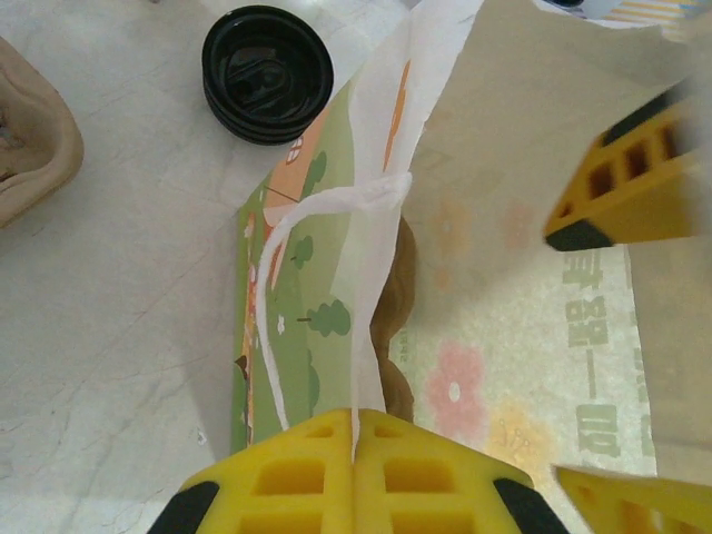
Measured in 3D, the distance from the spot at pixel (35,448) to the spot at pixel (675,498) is 306 millimetres.
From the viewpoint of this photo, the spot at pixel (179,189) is 309 millimetres away.
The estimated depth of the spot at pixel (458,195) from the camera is 261 millimetres.
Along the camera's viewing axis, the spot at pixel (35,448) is 254 millimetres out.
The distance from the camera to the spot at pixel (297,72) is 324 millimetres.
